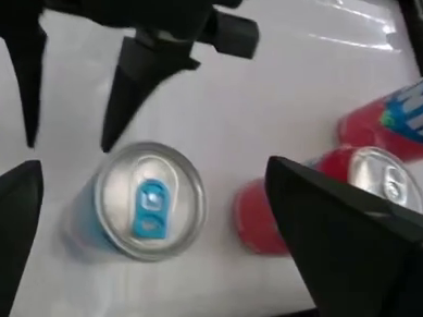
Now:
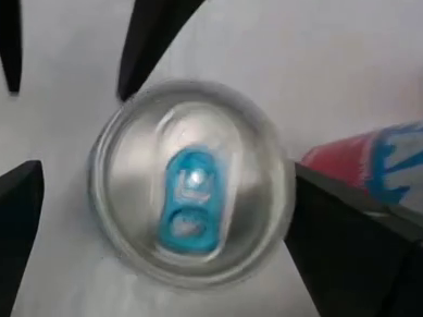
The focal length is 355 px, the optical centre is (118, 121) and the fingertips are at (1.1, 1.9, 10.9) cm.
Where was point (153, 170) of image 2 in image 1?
[129, 193]
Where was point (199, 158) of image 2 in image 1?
[153, 186]
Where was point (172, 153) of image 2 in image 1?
[139, 183]
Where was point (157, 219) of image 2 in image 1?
[131, 221]
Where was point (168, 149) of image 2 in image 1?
[136, 181]
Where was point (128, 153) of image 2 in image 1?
[115, 182]
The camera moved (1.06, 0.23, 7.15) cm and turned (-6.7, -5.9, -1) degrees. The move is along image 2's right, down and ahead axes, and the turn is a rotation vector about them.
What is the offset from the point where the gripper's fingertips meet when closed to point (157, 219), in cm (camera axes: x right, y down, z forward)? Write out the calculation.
Match in image 1: (131, 221)
Lens distortion: small
Without the rotation = (131, 221) rotated by (6.7, 5.9, 1) degrees = (166, 179)
Disparity in y = 179 - 219 = -40 px
Pixels from centre = 179 - 121 = 58 px
Depth = (focal length * move down - pixels from centre * move ahead) / disparity = (355 * 0.23 - 58 * 7.15) / (-40) = (81.65 - 414.7) / (-40) = -333.05 / (-40) = 8.3 cm
Right of the camera = (x - centre x) * depth / focal length = (157 - 118) * 8.3 / 355 = 0.9 cm
Down from the camera = (y - centre y) * depth / focal length = (219 - 121) * 8.3 / 355 = 2.3 cm
Offset = (right, down, depth) - fingertips = (0.9, 2.3, 8.3) - (1.1, 1.9, 10.9) = (-0.2, 0.4, -2.6) cm
Between the fingers? maybe
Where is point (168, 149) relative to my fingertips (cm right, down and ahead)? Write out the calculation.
Match in image 1: (136, 181)
Lens distortion: small
Without the rotation = (136, 181) rotated by (6.7, 5.9, 1) degrees = (172, 140)
Disparity in y = 140 - 149 = -9 px, too small to triangulate
Estimated depth: about 9.5 cm
Right of the camera = (x - centre x) * depth / focal length = (168 - 118) * 9.5 / 355 = 1.3 cm
Down from the camera = (y - centre y) * depth / focal length = (149 - 121) * 9.5 / 355 = 0.7 cm
Offset = (right, down, depth) - fingertips = (1.3, 0.7, 9.5) - (1.1, 1.9, 10.9) = (0.2, -1.2, -1.4) cm
Between the fingers? maybe
